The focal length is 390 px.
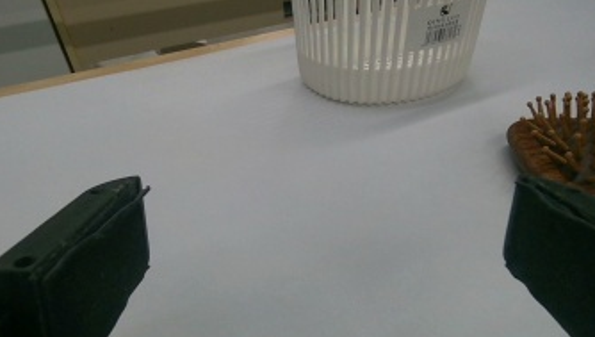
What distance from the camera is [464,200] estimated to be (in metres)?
0.212

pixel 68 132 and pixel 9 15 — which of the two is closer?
pixel 68 132

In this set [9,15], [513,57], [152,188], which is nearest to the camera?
[152,188]

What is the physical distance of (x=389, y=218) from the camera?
0.204m

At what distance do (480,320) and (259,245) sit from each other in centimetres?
10.1

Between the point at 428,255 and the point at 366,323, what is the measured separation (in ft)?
0.157

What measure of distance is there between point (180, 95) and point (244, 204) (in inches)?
6.62

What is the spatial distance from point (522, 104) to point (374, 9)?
5.46 inches

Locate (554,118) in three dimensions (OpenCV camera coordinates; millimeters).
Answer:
(149, -29, 228)

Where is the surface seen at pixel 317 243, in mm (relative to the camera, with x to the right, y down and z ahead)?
(10, 37, 192)

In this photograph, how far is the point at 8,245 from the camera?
199 mm

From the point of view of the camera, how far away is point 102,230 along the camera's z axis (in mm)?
71

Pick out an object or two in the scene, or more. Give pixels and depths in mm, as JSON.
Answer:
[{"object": "barcode label", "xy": [440, 27], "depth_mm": 271}]

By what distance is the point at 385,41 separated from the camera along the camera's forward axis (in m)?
0.269

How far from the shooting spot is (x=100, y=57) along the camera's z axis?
4.310 ft

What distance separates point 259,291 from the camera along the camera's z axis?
17.0cm

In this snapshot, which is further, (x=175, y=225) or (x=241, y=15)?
(x=241, y=15)

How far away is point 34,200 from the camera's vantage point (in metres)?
0.229
